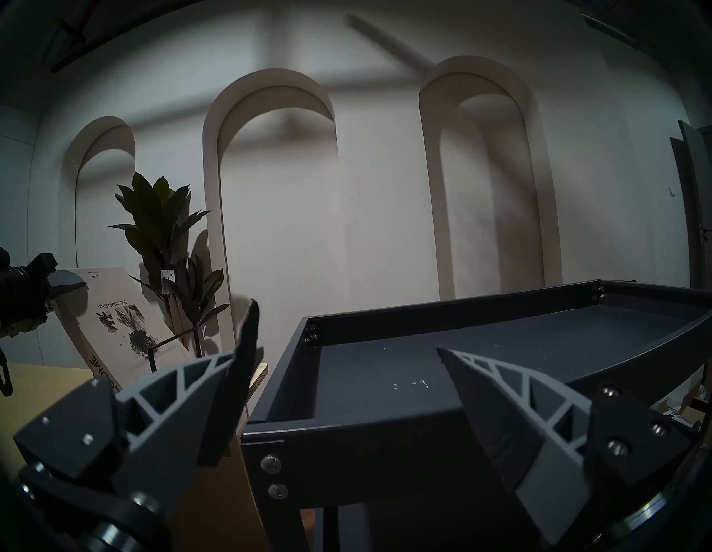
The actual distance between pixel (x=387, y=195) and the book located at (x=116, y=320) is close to 1.38 m.
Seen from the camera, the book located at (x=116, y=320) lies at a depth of 0.36 m.
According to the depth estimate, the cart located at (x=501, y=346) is 0.40 m from the camera.
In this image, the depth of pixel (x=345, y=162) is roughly 1.51 m.
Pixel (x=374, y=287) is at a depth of 1.53 m.
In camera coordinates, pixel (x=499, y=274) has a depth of 1.71 m.
